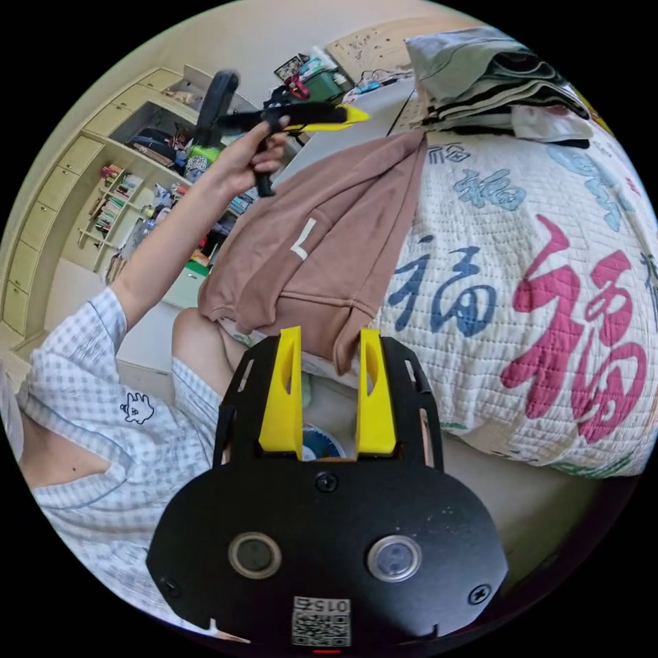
In this image, the depth of the spot at [157, 311] is roughly 189.3 cm.
The real-world distance between the spot at [484, 322] and the spot at [425, 308] is approximately 4.8 cm.
Along the camera's viewing axis, the spot at [196, 262] is 186.1 cm out.
Between the spot at [475, 266] and the spot at [502, 347], the distance is 6.9 cm.
From where the picture was taken, the spot at [484, 229] is about 12.8 cm away.
